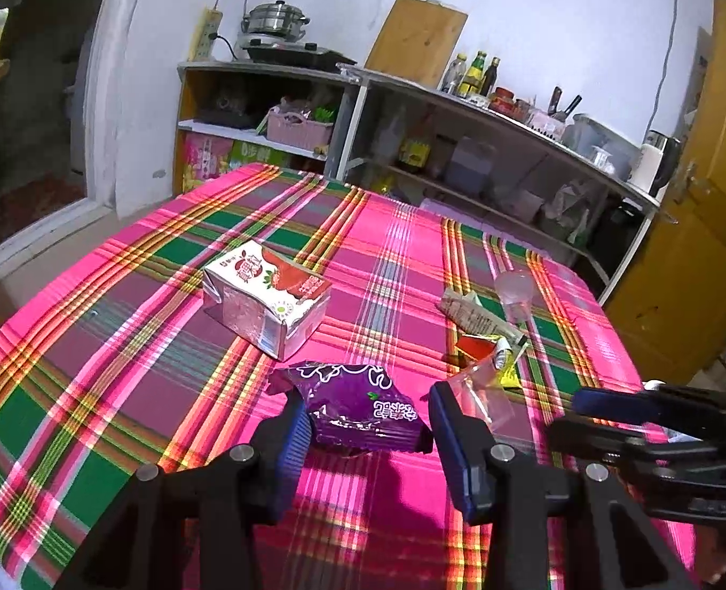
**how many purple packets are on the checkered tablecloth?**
there is one purple packet on the tablecloth.

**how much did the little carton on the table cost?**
i can't tell its price from the photo.

**dist point (523, 203) to the purple snack wrapper at (348, 390)?**
1.251 m

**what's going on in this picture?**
a gripper is reaching toward a purple packet on a table with a bright pink plaid cloth, with a small carton and some wrappers nearby and shelves of kitchen stuff behind.

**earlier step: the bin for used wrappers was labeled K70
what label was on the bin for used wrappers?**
it was K70

**Which is the closer of the two, the purple snack wrapper at (348, 390) or point (471, 100)?**
The purple snack wrapper at (348, 390)

